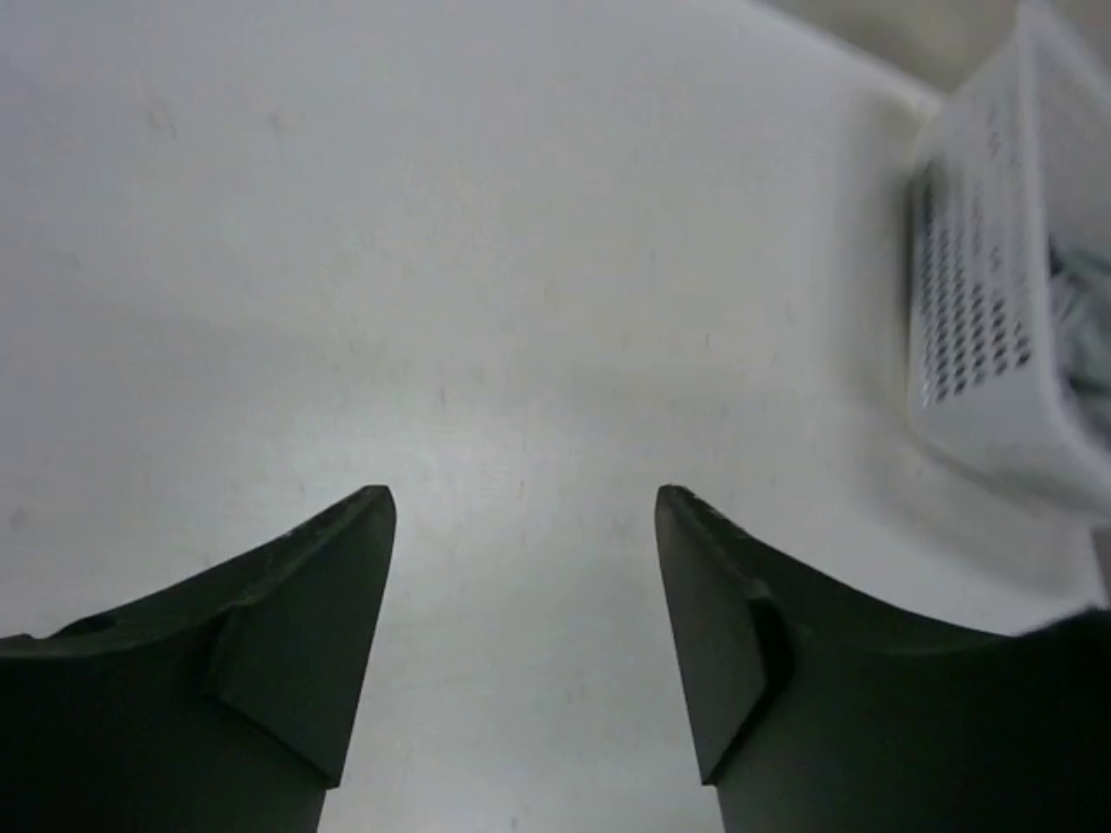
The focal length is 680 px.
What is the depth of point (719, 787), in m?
0.10
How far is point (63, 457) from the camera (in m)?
0.21
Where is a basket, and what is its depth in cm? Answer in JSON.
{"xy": [1012, 157], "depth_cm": 42.0}
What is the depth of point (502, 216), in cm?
32.0
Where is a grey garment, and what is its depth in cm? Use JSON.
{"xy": [1078, 273], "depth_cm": 51.9}
